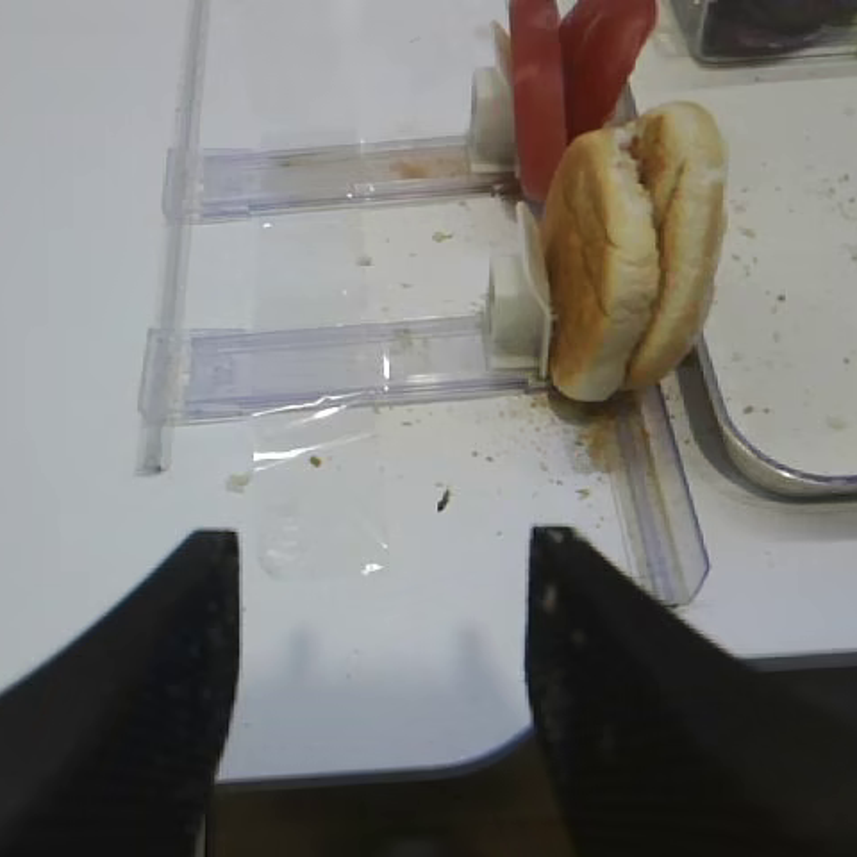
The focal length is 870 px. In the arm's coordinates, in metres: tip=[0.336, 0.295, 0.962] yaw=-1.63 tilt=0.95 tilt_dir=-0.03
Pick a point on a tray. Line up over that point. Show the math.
Tray: pixel (802, 472)
Going straight down, the gripper lands at: (404, 781)
Gap right in the image ~ 0.136 m
Gap up in the image ~ 0.092 m
Image right, in the arm's axes = (cos(yaw), sin(yaw)) = (cos(-1.63), sin(-1.63)) = (-0.059, -0.998)
Image up, in the arm's axes = (-sin(yaw), cos(yaw)) = (0.998, -0.059)
Move = gap right * image right + gap up * image up = 0.136 * (-0.059, -0.998) + 0.092 * (0.998, -0.059) = (0.084, -0.141) m
New position = tip + move = (0.336, 0.295) + (0.084, -0.141) = (0.420, 0.154) m
Length of the move = sqrt(0.084**2 + (-0.141)**2) = 0.164 m
Lined up already (within 0.02 m)? 0.164 >= 0.02, so no
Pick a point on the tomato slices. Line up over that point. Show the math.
Tomato slices: pixel (561, 70)
Going straight down, the gripper lands at: (404, 781)
Gap right in the image ~ 0.065 m
Gap up in the image ~ 0.224 m
Image right, in the arm's axes = (cos(yaw), sin(yaw)) = (cos(-1.63), sin(-1.63)) = (-0.059, -0.998)
Image up, in the arm's axes = (-sin(yaw), cos(yaw)) = (0.998, -0.059)
Move = gap right * image right + gap up * image up = 0.065 * (-0.059, -0.998) + 0.224 * (0.998, -0.059) = (0.220, -0.078) m
New position = tip + move = (0.336, 0.295) + (0.220, -0.078) = (0.556, 0.217) m
Length of the move = sqrt(0.220**2 + (-0.078)**2) = 0.233 m
Lined up already (within 0.02 m)? 0.233 >= 0.02, so no
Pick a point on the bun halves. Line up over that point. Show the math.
Bun halves: pixel (631, 250)
Going straight down, the gripper lands at: (404, 781)
Gap right in the image ~ 0.070 m
Gap up in the image ~ 0.125 m
Image right, in the arm's axes = (cos(yaw), sin(yaw)) = (cos(-1.63), sin(-1.63)) = (-0.059, -0.998)
Image up, in the arm's axes = (-sin(yaw), cos(yaw)) = (0.998, -0.059)
Move = gap right * image right + gap up * image up = 0.070 * (-0.059, -0.998) + 0.125 * (0.998, -0.059) = (0.121, -0.077) m
New position = tip + move = (0.336, 0.295) + (0.121, -0.077) = (0.457, 0.218) m
Length of the move = sqrt(0.121**2 + (-0.077)**2) = 0.143 m
Lined up already (within 0.02 m)? 0.143 >= 0.02, so no
